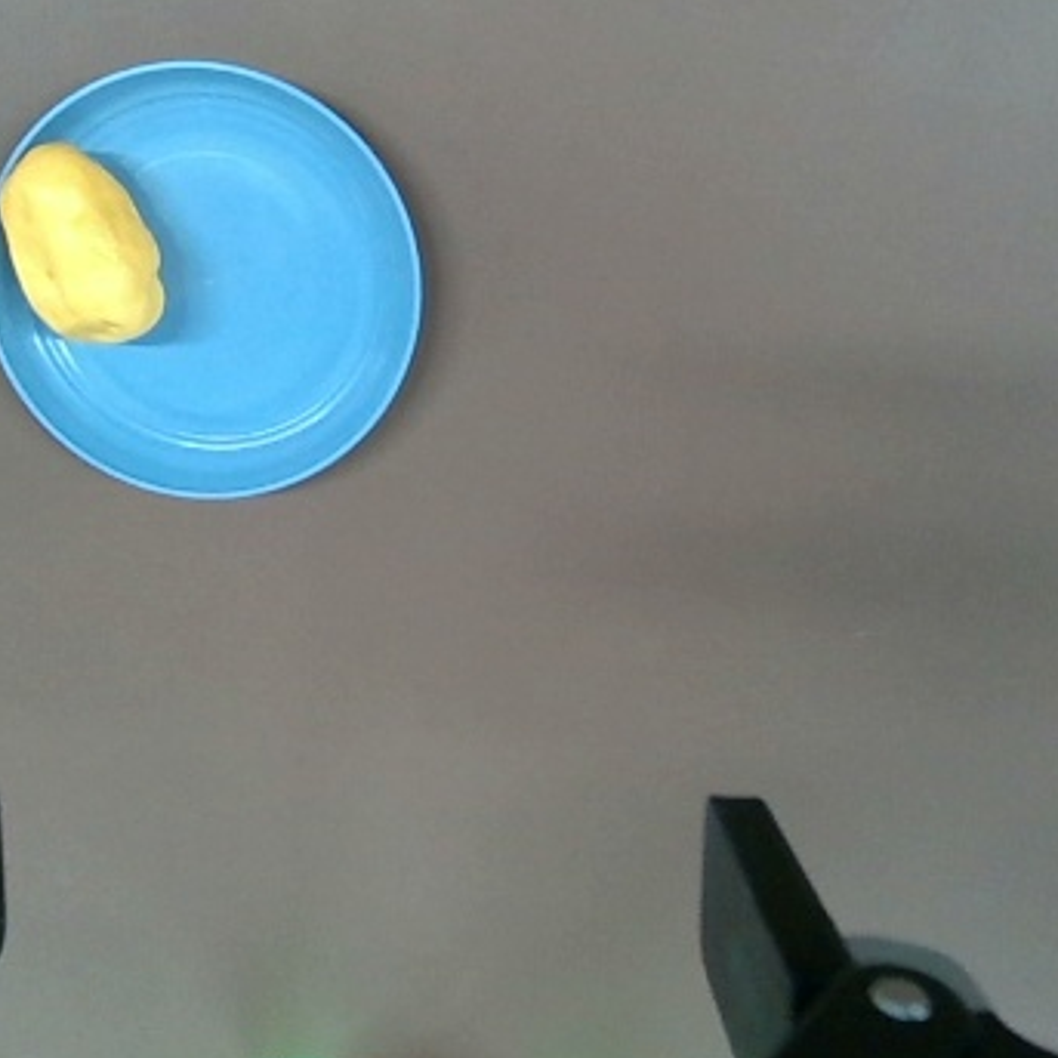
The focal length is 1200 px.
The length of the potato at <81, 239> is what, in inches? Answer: 3.6
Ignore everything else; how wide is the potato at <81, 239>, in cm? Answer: 5.9
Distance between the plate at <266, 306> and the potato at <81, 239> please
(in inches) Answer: 3.6
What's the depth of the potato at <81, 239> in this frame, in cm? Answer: 49.9
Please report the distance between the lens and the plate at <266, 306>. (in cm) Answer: 55.3
